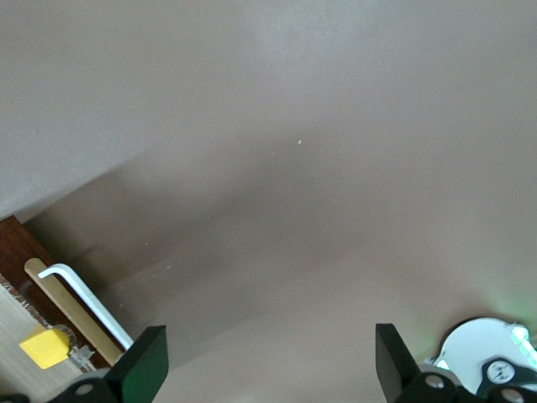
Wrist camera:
To line the gripper up with the yellow block, it should move 30.9 centimetres to the left and 16.2 centimetres down.
Moving straight along its axis, the tool tip reaches the level of the yellow block after 27.7 centimetres.
